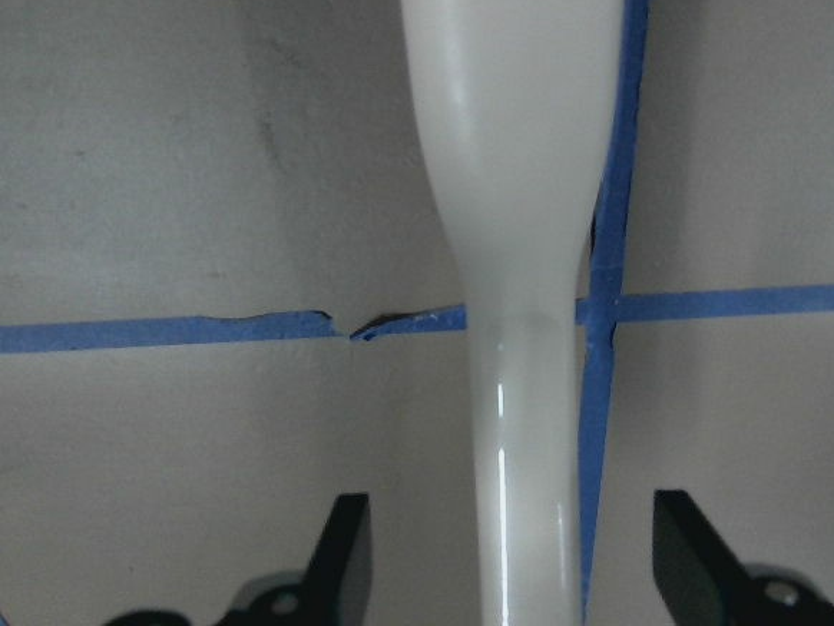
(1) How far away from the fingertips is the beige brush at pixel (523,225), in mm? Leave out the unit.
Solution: 77
